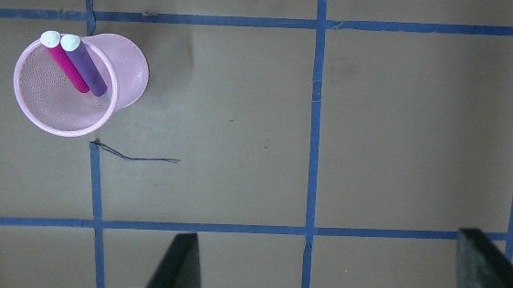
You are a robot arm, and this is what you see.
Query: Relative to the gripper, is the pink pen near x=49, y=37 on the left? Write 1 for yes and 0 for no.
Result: 1
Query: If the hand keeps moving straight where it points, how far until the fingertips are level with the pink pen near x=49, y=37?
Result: About 18.9 cm, forward only.
